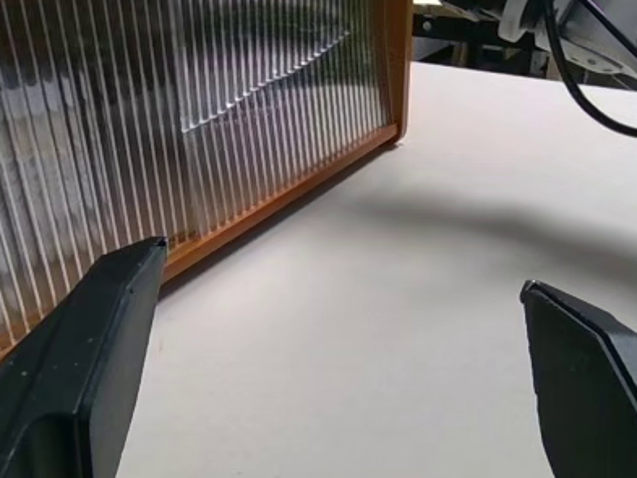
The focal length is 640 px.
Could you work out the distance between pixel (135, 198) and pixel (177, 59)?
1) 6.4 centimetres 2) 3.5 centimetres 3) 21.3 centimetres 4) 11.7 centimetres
1

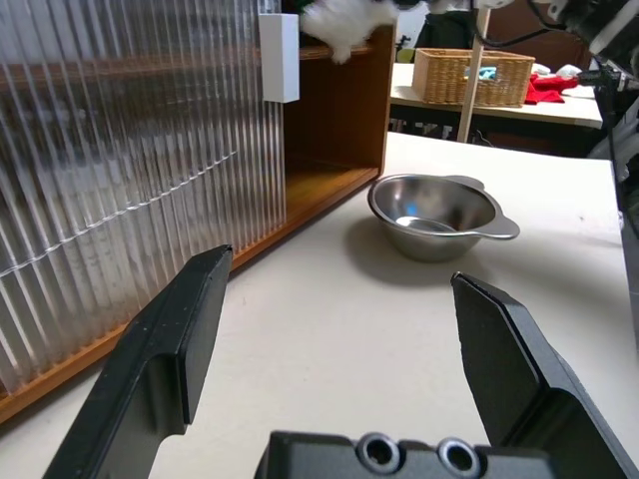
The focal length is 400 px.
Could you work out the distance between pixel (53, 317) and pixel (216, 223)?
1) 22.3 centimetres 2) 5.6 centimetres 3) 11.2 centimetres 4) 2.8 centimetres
3

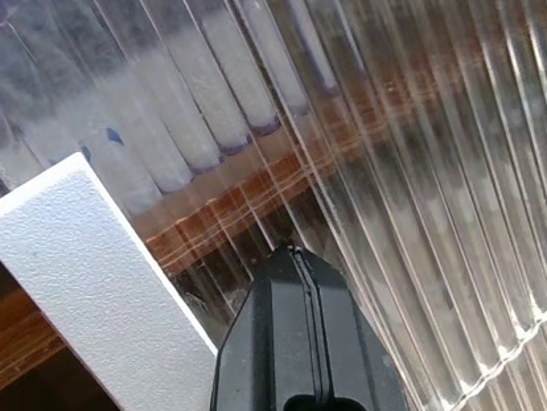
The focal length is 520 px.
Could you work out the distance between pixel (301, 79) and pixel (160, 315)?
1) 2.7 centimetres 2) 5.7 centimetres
2

